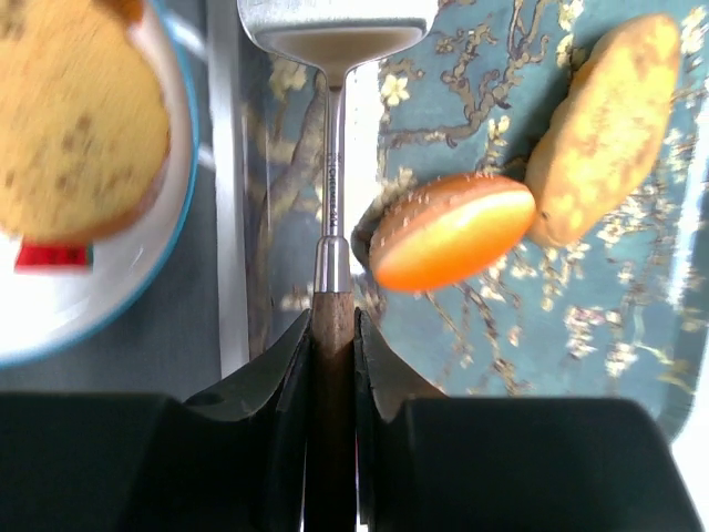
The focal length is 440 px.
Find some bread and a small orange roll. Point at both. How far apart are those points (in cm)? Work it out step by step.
Bread: pixel (596, 152), depth ≈ 21.0 cm
Small orange roll: pixel (456, 224), depth ≈ 19.2 cm
Offset across the image ≈ 8.2 cm
Depth offset = 21.0 - 19.2 = 1.8 cm
Total distance = √(offset across the image² + depth offset²) = √(8.2² + 1.8²) = 8.4 cm
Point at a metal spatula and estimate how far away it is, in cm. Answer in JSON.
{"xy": [334, 36], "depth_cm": 12.4}
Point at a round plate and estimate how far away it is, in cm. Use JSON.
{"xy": [50, 310], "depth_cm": 19.7}
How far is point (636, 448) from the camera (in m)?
0.03
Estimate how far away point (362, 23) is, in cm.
12.2
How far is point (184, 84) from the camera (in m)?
0.18
